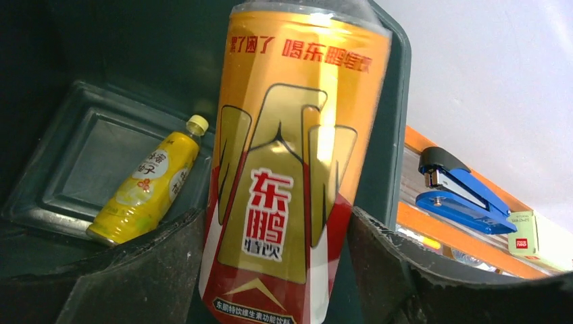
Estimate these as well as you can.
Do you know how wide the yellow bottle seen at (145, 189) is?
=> It's about 6.5 cm across.
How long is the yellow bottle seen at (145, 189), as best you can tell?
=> I'd guess 21.5 cm.
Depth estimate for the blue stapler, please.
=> Looks like 30.5 cm.
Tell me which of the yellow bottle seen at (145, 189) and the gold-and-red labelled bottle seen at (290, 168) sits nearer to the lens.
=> Looks like the gold-and-red labelled bottle.
